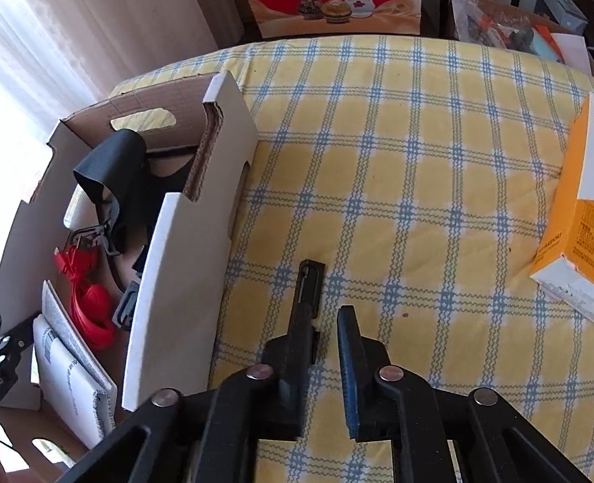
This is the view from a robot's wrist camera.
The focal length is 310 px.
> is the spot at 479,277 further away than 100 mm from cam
yes
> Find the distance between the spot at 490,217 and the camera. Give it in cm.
14.9 cm
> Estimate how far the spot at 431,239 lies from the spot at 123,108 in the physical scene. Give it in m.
0.223 m
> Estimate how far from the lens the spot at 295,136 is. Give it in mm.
199 mm
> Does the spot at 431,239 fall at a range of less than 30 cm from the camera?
yes
